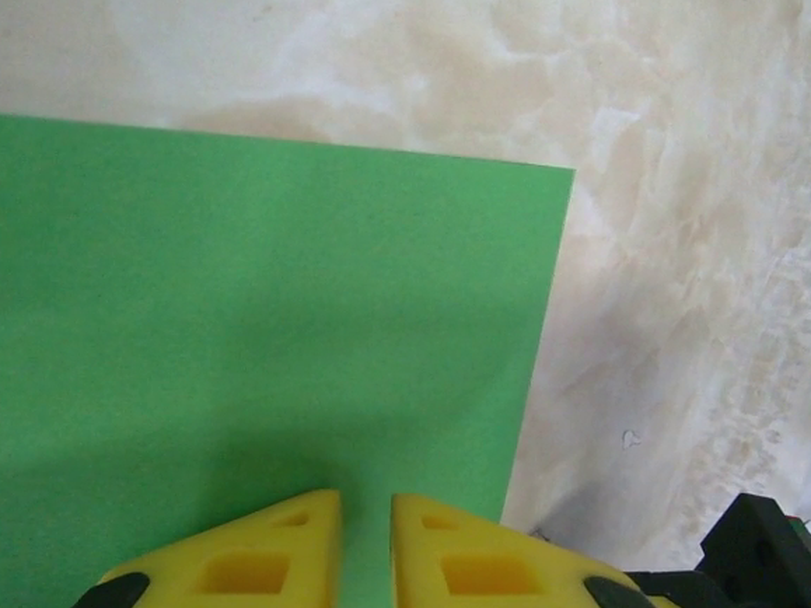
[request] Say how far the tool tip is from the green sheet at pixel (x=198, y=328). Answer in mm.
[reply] 47mm.
